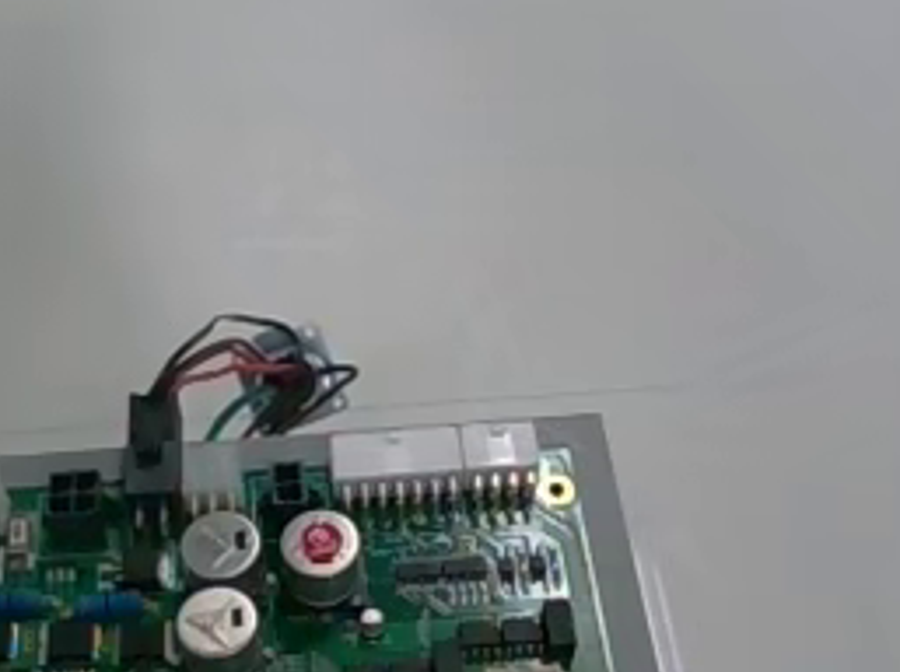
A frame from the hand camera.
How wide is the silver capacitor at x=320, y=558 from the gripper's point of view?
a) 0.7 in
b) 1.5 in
a
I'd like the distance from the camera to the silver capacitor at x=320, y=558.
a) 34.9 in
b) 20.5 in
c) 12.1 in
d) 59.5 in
c
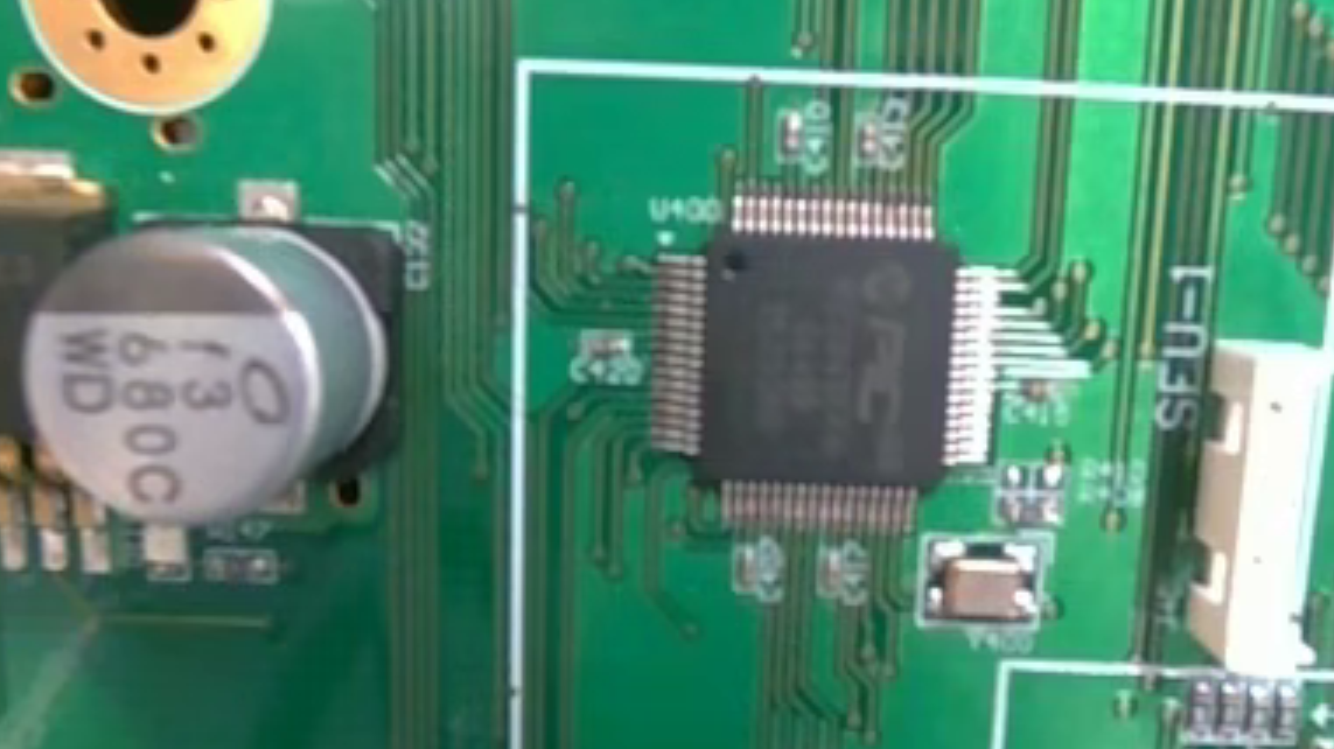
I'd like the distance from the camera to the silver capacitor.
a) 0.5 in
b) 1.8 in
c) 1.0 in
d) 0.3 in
b
